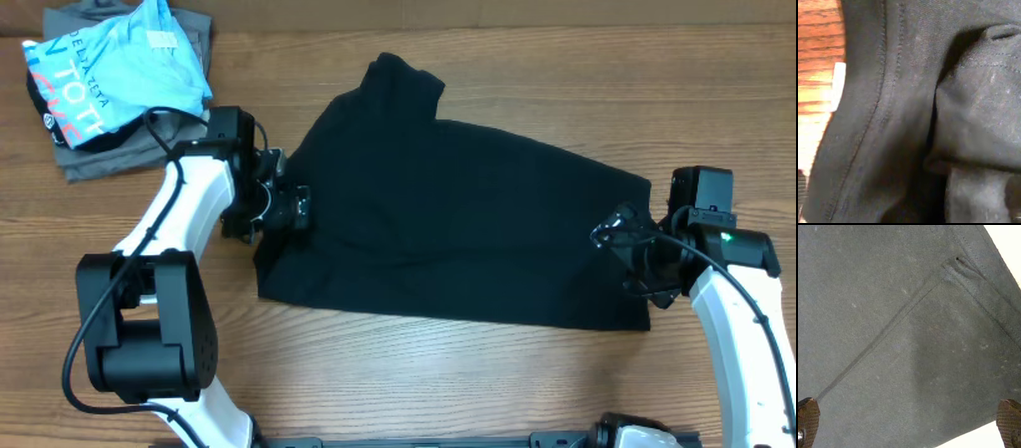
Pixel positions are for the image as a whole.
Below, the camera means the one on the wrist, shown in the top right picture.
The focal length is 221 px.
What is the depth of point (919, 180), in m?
0.146
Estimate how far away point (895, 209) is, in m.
0.148
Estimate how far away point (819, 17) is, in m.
0.101
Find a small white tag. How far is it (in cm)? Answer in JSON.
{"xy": [839, 83], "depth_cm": 11.3}
